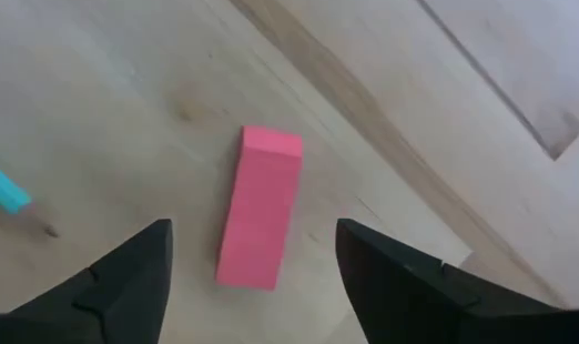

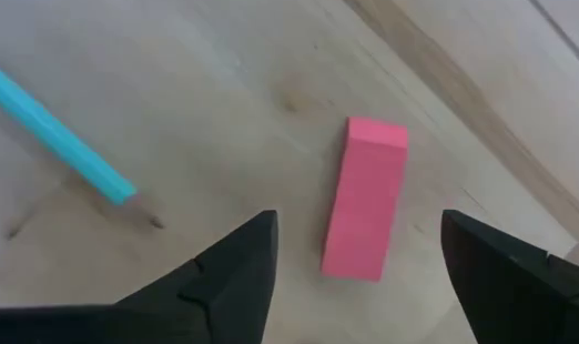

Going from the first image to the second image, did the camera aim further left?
yes
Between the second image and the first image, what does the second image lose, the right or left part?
right
